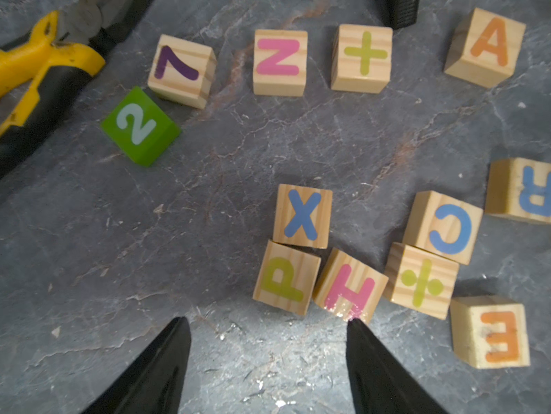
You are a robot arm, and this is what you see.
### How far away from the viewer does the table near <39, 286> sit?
Roughly 130 millimeters.

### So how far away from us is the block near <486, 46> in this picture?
133 millimeters from the camera.

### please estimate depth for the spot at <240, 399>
133 millimeters from the camera.

